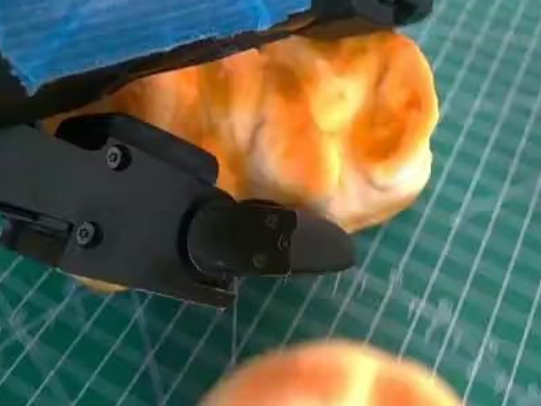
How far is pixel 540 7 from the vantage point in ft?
0.661

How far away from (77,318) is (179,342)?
0.093 feet

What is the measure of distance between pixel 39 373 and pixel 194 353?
1.53 inches

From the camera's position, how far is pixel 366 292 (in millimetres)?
151

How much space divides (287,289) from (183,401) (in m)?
0.038

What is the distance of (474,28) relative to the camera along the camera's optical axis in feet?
0.646

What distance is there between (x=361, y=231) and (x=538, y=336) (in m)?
0.057

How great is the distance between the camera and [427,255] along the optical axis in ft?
0.511

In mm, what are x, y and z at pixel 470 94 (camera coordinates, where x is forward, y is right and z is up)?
(182, 70, 38)

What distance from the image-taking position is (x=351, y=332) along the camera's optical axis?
0.146 metres

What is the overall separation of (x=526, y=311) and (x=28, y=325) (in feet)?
0.444

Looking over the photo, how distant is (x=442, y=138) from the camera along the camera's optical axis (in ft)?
0.571

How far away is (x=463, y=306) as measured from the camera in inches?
5.84

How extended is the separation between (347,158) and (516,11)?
0.409 ft

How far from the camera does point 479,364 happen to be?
0.141 m

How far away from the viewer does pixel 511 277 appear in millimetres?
152

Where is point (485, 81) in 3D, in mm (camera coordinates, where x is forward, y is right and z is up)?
(185, 77, 43)

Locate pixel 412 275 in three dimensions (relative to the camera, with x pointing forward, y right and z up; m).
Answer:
(0.153, 0.041, -0.021)
